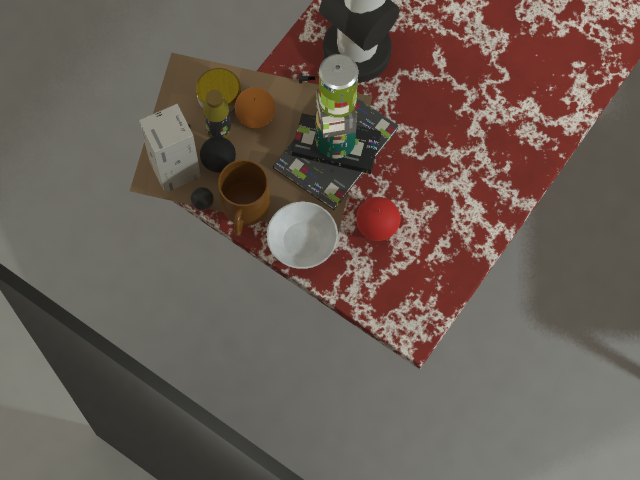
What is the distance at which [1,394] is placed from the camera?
11.255 ft

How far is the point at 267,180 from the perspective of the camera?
8.606 ft

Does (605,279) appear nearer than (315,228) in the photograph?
No

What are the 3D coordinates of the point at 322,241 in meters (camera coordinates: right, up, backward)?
(0.005, -0.003, -2.687)

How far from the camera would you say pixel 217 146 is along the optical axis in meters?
2.68

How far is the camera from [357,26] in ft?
8.60

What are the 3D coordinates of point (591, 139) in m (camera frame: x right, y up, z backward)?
(0.679, 0.252, -3.657)

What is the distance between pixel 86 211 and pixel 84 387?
0.92m

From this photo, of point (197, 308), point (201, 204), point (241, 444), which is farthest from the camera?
point (197, 308)

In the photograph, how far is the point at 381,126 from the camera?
2755mm

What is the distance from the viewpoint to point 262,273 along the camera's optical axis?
3.53 metres

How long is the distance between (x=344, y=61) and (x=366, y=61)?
0.33 metres

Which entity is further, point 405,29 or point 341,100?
point 405,29

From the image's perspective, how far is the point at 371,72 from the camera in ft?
9.10

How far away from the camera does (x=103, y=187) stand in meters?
3.61

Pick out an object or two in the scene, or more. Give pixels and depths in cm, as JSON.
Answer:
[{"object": "ball", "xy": [217, 153], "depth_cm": 268.1}, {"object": "bottle", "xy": [216, 115], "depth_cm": 266.1}]

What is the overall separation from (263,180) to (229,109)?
0.18m

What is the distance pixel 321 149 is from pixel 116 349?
662 millimetres
